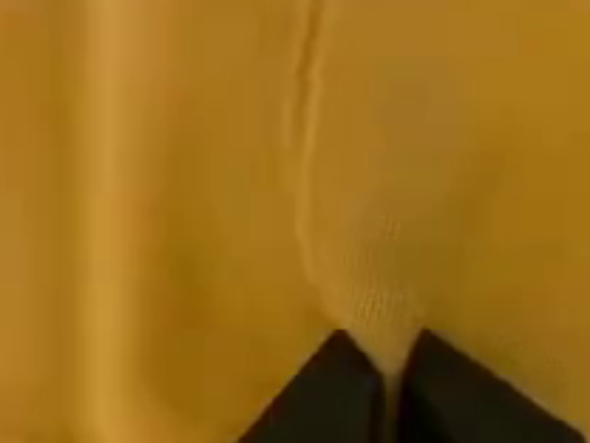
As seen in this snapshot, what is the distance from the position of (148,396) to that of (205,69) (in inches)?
2.00

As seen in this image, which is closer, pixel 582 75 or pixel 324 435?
pixel 324 435

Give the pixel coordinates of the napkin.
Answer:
[364,296]

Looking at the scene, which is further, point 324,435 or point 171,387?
point 171,387

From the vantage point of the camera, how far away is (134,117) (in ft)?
0.450

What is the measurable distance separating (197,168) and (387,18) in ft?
0.117

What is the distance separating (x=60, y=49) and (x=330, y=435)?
3.34 inches

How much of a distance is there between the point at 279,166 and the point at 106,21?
33 mm

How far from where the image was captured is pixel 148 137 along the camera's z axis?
0.138m

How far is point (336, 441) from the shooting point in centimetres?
7.5

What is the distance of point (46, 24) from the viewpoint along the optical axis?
0.452 ft

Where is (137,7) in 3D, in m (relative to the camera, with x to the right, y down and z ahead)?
(-0.023, -0.031, 0.135)

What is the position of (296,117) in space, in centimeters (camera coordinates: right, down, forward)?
(0.0, -1.5, 13.6)

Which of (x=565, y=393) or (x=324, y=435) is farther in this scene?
(x=565, y=393)

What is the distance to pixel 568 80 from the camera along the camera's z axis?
127 mm

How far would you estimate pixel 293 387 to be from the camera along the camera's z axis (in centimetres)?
8.7

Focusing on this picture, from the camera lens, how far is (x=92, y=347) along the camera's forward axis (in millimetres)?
144

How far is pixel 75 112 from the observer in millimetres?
139
